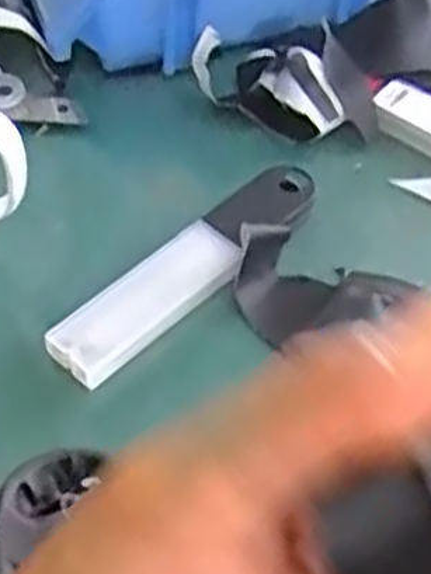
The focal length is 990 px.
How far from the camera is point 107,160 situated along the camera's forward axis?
427 mm

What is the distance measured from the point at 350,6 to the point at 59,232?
188mm

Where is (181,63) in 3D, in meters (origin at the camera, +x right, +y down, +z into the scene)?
(-0.016, -0.104, 0.459)

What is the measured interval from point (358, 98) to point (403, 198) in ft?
0.18

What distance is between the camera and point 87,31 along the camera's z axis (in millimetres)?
437

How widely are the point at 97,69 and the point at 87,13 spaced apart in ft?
0.15

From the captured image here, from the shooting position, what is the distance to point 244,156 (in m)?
0.43

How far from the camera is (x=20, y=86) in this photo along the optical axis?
44.1 centimetres

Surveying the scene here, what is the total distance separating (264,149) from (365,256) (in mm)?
74

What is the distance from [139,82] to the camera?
1.532 ft

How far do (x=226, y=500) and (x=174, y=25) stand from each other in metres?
0.35

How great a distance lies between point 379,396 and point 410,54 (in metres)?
0.35

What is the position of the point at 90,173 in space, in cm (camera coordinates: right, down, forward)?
(-5.3, -4.8, 42.0)

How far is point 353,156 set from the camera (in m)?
0.43

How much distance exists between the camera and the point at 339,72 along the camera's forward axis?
1.465 feet

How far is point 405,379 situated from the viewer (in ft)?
0.46

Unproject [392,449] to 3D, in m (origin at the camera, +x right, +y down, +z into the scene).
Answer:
(0.025, 0.023, 0.140)

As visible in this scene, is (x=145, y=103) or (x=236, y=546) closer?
(x=236, y=546)

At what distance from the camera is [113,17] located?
0.44 metres
